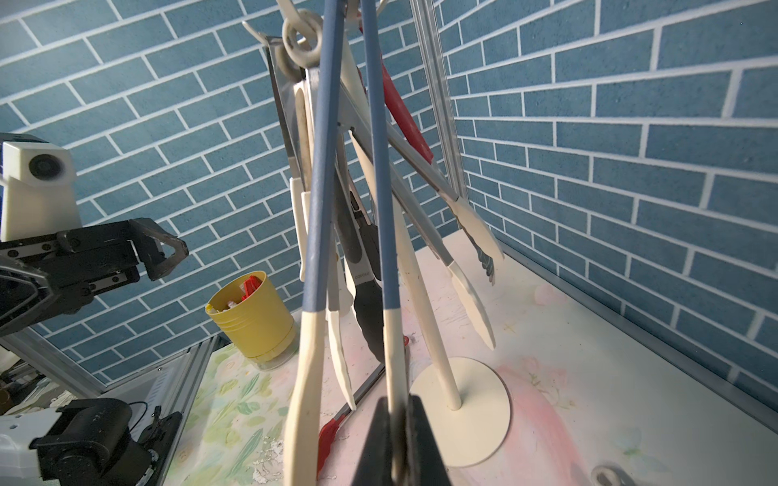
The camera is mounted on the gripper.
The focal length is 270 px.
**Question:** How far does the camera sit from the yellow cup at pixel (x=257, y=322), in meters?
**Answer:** Approx. 0.507 m.

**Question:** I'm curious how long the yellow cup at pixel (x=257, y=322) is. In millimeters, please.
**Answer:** Approx. 174 mm.

